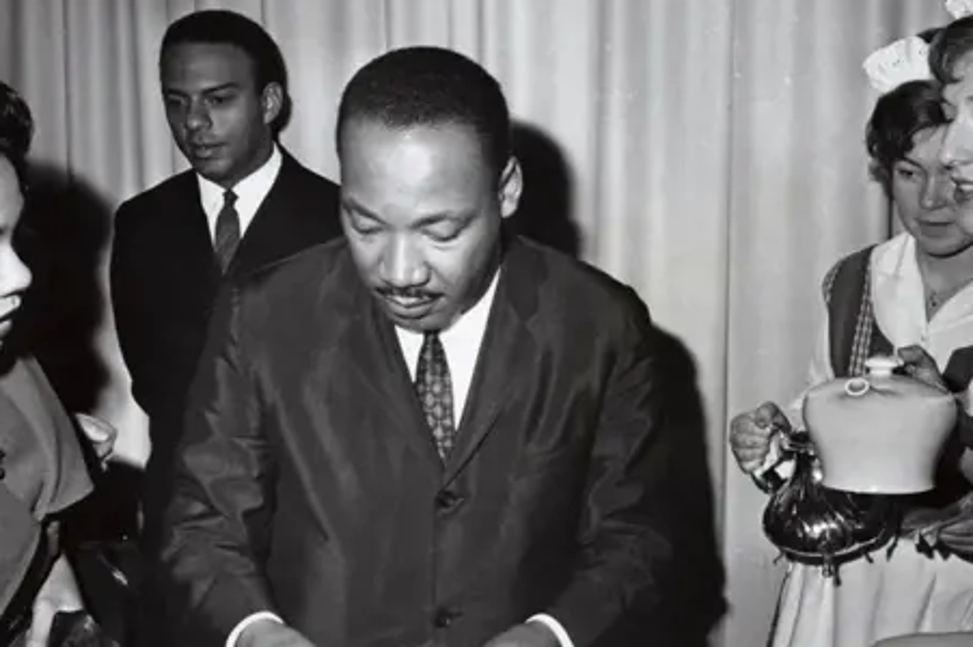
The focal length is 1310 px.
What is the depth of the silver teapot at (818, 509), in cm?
240.4
